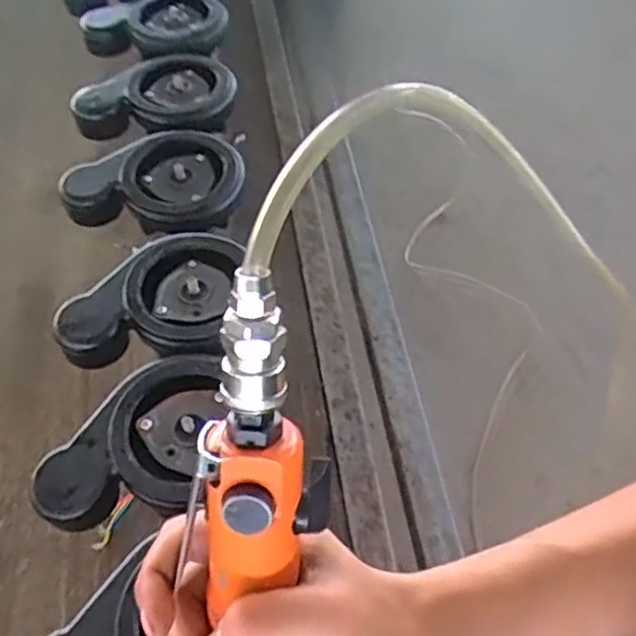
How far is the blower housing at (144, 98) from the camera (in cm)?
73.1
